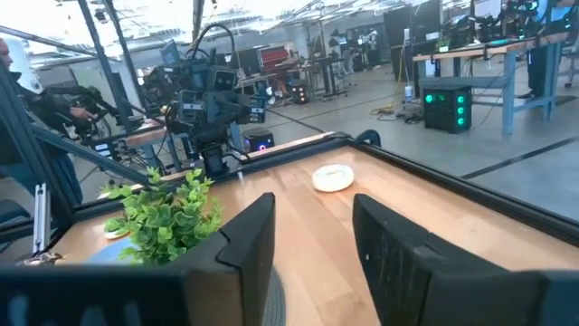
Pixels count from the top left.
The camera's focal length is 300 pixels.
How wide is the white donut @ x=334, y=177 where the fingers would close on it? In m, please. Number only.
0.081

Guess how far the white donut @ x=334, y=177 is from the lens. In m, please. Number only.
0.571

